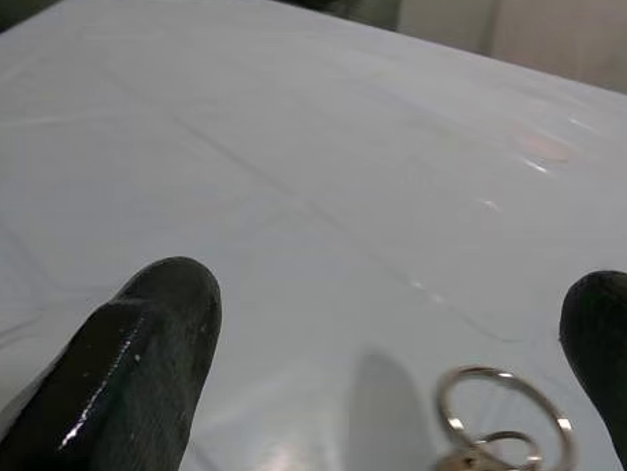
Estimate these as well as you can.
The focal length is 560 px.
Distance of point column 255, row 210 from camera < 0.1 m? Reply YES or NO.
=> NO.
closest to cam between point column 607, row 200 and point column 253, row 4?
=> Point column 607, row 200.
I need the actual distance from point column 357, row 263 to point column 255, row 210, not the on-screen one.
=> Approx. 0.049 m.
How far does the camera sit from point column 351, row 249?
=> Approx. 0.222 m.
How far from the camera would you say point column 604, row 200 is?
=> Approx. 0.365 m.
Which is closer to where the photo was taken from, point column 357, row 263 or point column 70, row 84?
=> Point column 357, row 263.
